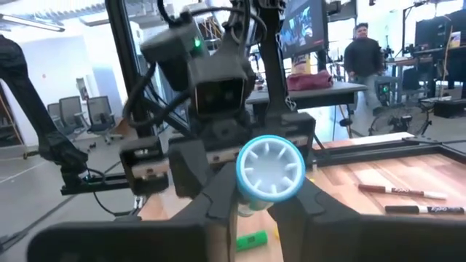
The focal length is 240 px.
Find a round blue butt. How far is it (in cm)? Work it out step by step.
Pixel: (271, 169)
Edges: (268, 136), (272, 205)
Apparent size = √((272 − 268)² + (205 − 136)²) = 69 px
Real size ≈ 2.2 cm
Depth = focal length × real size / apparent size = 240 × 2.2 / 69 = 7.7 cm
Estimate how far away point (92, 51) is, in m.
4.42
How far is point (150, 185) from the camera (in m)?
0.22
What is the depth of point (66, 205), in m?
2.49
